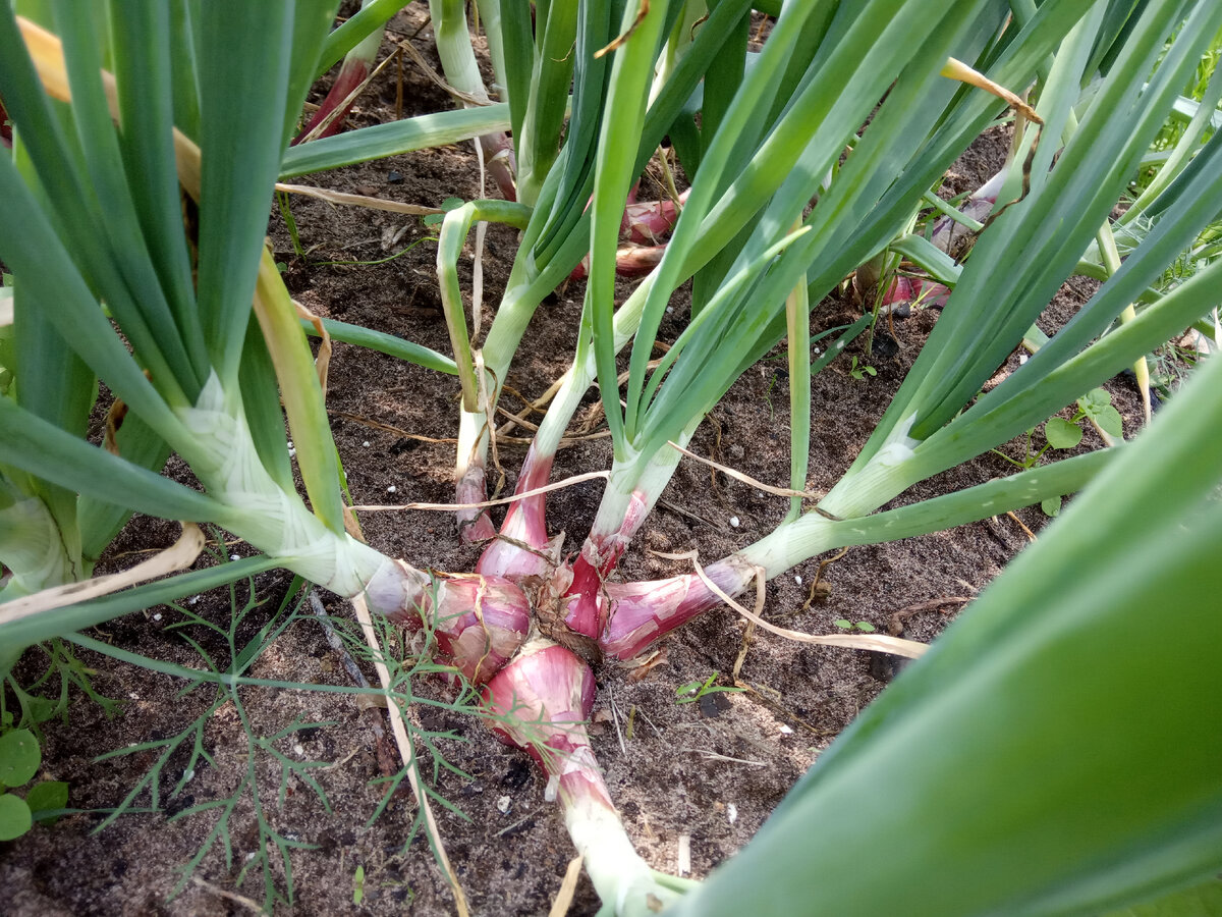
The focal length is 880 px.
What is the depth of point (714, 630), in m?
0.332
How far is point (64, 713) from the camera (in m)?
0.264
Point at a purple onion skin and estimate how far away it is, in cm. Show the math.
Pixel: (549, 716)
Opposite edges: (521, 652), (607, 807)
Size in pixels = √((607 - 521)² + (807 - 652)²) = 177 px
Physical size ≈ 5.5 cm
Depth = focal length × physical size / size in pixels = 880 × 5.5 / 177 = 27.3 cm
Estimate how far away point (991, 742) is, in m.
0.096
